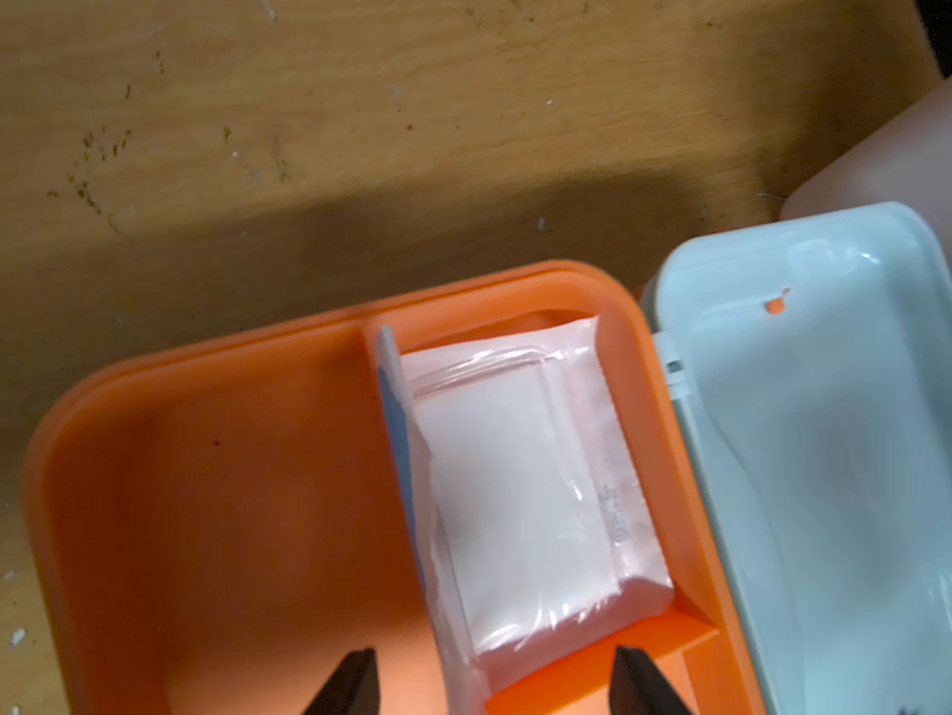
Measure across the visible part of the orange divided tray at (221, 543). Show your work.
Actual size ≈ 16.1 cm
Opposite edges: (40, 577), (712, 540)
Size in pixels = sqrt((712 - 40)^2 + (577 - 540)^2) = 673 px
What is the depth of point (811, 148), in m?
0.327
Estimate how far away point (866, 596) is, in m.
0.195
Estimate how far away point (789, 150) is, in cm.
32.3
